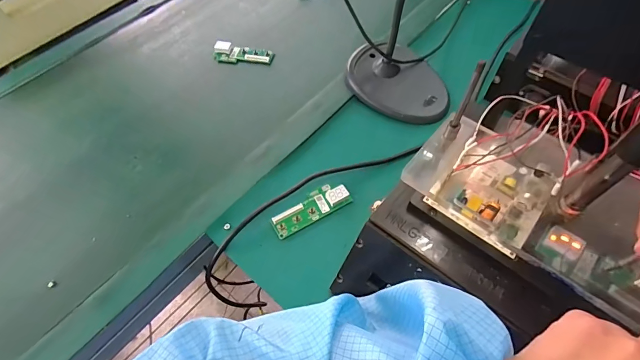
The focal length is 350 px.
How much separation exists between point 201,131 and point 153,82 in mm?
145

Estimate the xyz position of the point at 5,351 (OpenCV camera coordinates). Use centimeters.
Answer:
(-32.7, 17.8, 36.7)

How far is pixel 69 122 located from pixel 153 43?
0.205m

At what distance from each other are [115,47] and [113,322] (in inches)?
18.90

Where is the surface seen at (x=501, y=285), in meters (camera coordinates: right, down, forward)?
(0.154, 0.090, 0.300)

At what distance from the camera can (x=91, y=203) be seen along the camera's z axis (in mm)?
448

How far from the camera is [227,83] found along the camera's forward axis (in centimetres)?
56.0

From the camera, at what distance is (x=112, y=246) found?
0.422 m

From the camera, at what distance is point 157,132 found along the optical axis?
503 millimetres

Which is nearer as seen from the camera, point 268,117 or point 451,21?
point 268,117

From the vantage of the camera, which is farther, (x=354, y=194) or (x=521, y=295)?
(x=354, y=194)

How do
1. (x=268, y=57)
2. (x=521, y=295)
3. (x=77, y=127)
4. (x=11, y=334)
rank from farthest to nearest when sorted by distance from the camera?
(x=268, y=57) → (x=77, y=127) → (x=11, y=334) → (x=521, y=295)

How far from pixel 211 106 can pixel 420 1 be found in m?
0.420

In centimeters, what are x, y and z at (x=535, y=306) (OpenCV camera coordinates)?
(17.4, 10.2, 28.5)

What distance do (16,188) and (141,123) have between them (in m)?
0.174

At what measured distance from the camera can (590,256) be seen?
295 mm

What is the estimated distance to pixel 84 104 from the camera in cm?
52.7

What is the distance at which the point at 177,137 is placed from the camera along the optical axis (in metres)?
0.494

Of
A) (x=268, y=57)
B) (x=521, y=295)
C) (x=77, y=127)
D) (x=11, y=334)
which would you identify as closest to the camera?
(x=521, y=295)

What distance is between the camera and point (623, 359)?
197mm

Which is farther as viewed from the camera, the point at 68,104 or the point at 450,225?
the point at 68,104

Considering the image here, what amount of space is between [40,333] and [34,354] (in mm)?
21

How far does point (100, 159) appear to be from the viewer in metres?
0.478
